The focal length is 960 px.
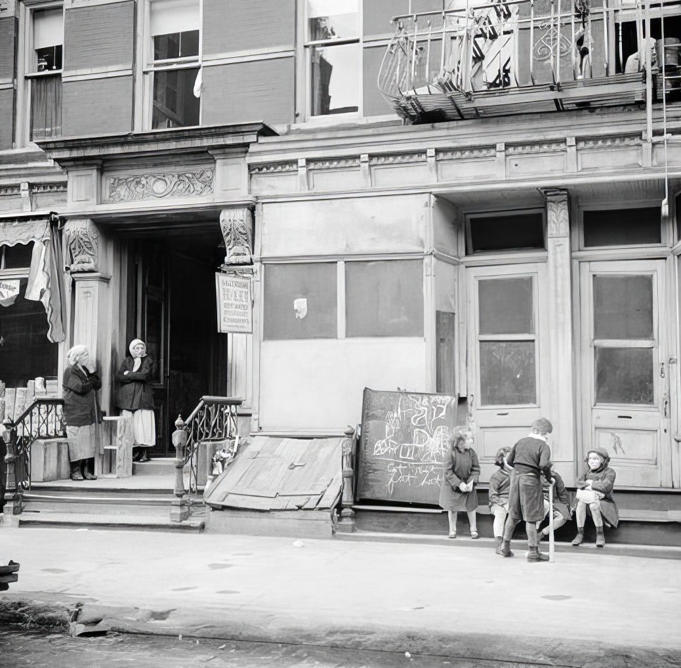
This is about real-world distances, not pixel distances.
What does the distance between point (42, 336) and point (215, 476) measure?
427cm

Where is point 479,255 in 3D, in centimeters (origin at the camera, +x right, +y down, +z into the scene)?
(198, -111, 1360)

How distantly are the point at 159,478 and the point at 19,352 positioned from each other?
3.38 metres

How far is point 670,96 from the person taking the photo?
38.8 feet

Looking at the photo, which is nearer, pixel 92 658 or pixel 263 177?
pixel 92 658

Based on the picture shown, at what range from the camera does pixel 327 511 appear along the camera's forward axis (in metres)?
11.5

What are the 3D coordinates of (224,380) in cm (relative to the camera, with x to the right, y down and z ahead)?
(-210, 84, 1732)

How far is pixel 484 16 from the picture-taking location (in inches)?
483

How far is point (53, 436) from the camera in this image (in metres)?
13.8

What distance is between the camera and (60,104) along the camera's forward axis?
1520cm

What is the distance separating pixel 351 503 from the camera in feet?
37.8

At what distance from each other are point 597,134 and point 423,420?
4.24 m

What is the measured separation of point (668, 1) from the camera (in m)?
12.3

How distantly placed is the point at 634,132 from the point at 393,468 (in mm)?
5177

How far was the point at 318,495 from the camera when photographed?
1168 centimetres

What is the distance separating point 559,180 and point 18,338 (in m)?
8.60

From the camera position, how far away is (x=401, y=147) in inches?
506

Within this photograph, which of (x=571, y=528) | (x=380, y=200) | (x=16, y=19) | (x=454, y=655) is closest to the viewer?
(x=454, y=655)

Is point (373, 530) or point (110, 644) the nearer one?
point (110, 644)

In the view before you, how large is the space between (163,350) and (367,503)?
523cm

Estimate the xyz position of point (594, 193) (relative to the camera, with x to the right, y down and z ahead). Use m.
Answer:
(3.38, -1.86, 12.73)

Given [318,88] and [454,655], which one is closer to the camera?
[454,655]

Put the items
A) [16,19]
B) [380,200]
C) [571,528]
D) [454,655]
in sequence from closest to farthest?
[454,655], [571,528], [380,200], [16,19]
